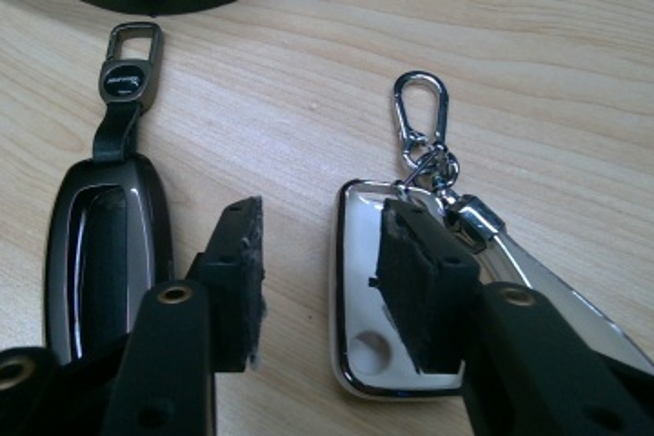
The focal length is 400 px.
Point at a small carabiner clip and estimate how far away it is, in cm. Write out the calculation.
Location: (415, 140)
Opposite edges: (398, 120), (445, 120)
Span in pixels = 445 - 398 = 47 px
Actual span ~ 1.8 cm
Depth = focal length * actual span / span in pixels = 400 * 1.8 / 47 = 15.3 cm
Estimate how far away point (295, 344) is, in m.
0.127
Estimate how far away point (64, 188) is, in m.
0.129
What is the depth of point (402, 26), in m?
0.169
